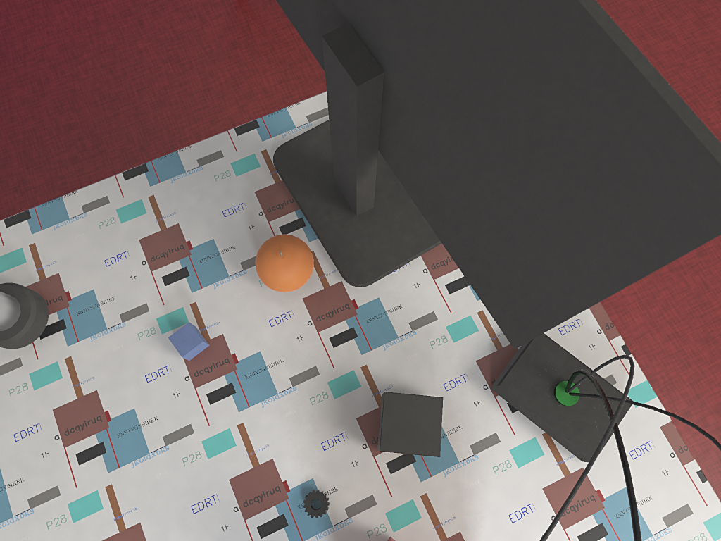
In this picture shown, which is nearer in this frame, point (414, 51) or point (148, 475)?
point (414, 51)

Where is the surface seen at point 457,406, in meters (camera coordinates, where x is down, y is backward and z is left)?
(0.156, -0.643, -0.111)

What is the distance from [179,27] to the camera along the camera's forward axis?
5.330ft

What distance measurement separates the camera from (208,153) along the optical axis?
0.73 m

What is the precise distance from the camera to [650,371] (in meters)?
1.35

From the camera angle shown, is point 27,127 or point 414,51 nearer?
point 414,51

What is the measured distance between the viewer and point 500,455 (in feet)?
2.06

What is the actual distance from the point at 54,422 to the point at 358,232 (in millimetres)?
411

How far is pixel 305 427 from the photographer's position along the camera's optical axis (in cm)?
63.5

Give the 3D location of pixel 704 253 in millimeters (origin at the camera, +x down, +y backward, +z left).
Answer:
(-44, -1438, -884)

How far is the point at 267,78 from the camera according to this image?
157.7cm

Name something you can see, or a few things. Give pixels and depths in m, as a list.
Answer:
- monitor [499,151]: 0.346 m
- box [410,424]: 0.584 m

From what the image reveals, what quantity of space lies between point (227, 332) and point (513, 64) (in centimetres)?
48.1

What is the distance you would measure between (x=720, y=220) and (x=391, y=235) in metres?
0.48

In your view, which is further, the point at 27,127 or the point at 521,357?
the point at 27,127

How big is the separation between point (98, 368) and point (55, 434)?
84mm

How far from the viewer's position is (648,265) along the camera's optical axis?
0.27m

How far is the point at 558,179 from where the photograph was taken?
305 millimetres
